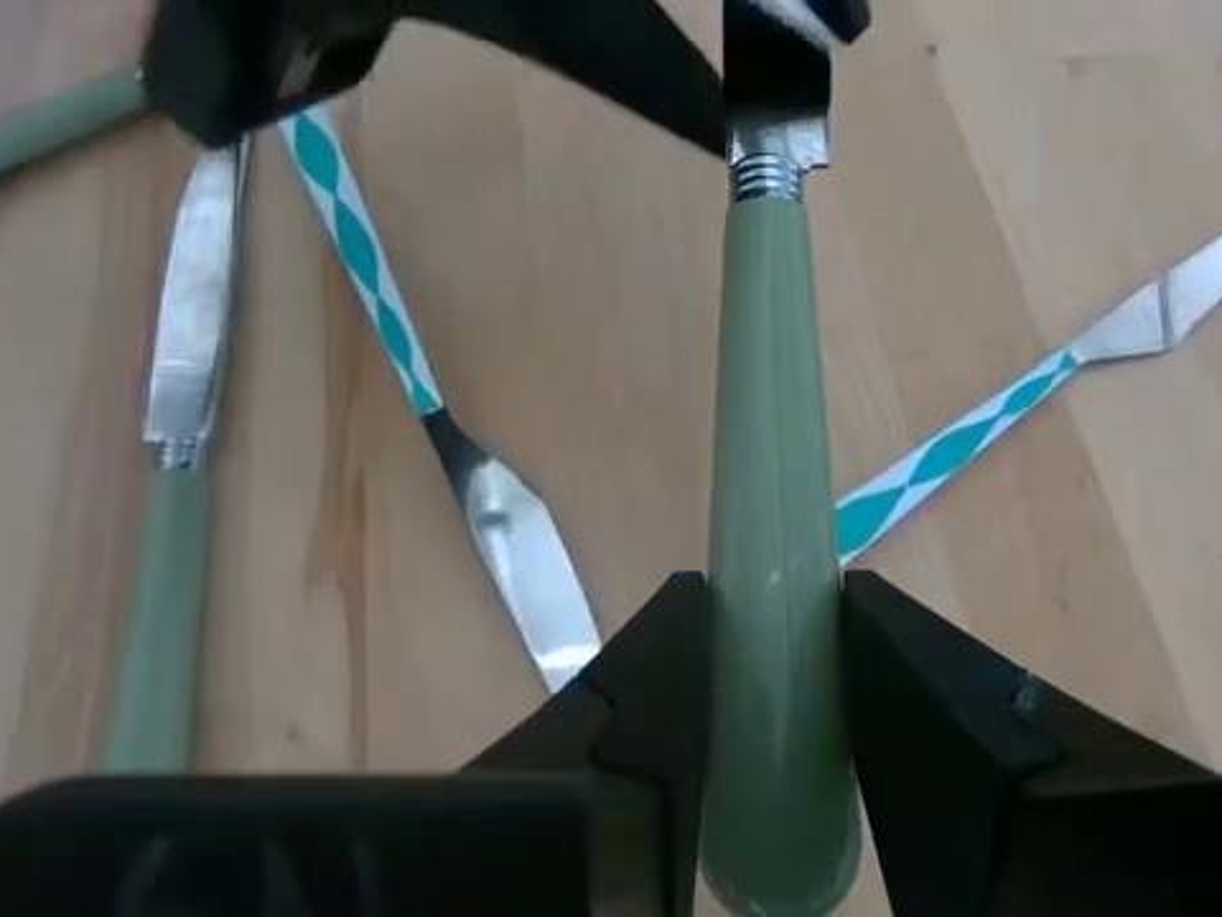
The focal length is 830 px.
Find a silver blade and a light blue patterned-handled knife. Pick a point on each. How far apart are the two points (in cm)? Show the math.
Silver blade: pixel (202, 268), depth ≈ 21.4 cm
Light blue patterned-handled knife: pixel (1146, 327), depth ≈ 23.6 cm
Difference in the image plane ≈ 25.9 cm
Depth difference = 23.6 − 21.4 = 2.2 cm
Total distance = √(difference in the image plane² + depth difference²) = √(25.9² + 2.2²) = 26.0 cm
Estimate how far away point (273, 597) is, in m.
0.185
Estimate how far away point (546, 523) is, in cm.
19.5
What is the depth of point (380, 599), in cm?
18.7
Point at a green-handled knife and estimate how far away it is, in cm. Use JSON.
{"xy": [156, 691], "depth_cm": 16.9}
